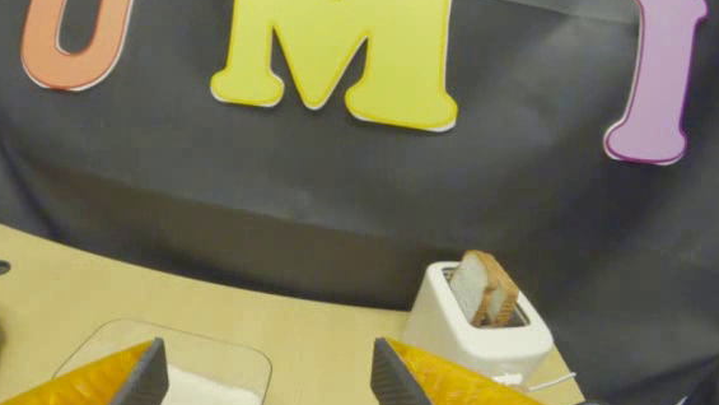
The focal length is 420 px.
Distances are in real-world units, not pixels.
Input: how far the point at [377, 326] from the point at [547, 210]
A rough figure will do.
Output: 331 millimetres
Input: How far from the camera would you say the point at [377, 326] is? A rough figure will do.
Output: 653 millimetres
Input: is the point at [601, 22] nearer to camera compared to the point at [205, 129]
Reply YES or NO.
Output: YES
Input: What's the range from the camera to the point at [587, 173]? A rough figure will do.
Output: 519 millimetres
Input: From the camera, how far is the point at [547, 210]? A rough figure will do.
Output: 552 millimetres
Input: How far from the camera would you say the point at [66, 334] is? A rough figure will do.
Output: 463 millimetres
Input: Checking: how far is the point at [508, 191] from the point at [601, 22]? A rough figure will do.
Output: 297 millimetres
